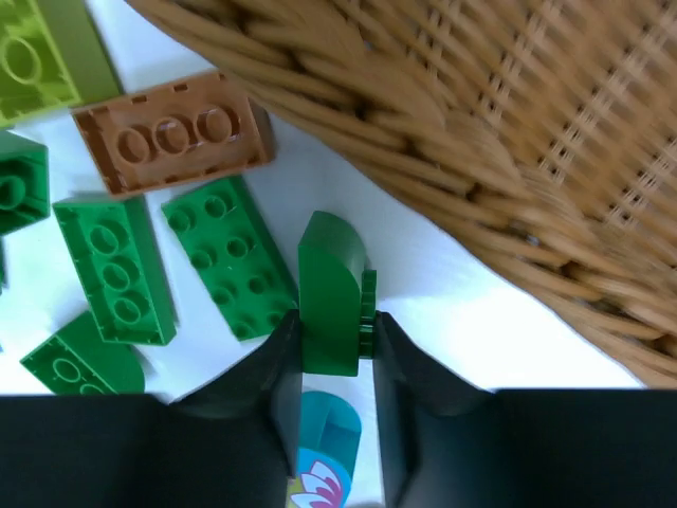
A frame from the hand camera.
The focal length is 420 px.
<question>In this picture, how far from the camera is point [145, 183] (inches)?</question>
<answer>5.8 inches</answer>
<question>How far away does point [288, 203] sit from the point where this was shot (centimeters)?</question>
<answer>15.1 centimeters</answer>
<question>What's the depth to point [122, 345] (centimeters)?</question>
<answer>19.1 centimeters</answer>
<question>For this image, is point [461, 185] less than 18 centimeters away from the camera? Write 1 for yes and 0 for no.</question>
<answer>1</answer>
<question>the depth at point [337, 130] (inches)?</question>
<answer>3.2 inches</answer>
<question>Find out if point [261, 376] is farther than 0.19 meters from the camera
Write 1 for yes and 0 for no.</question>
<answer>0</answer>
